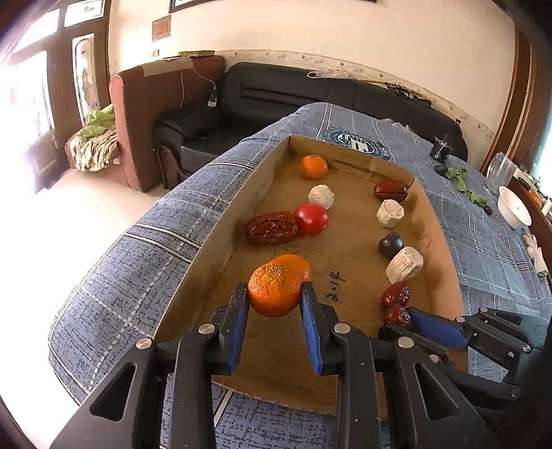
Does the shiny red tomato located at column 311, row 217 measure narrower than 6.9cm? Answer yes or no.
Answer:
yes
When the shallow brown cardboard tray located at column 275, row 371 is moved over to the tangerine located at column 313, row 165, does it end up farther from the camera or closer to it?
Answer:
farther
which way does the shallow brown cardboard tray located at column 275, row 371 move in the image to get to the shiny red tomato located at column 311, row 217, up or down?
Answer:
up
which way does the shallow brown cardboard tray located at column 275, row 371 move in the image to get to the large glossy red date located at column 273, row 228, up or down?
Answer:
up
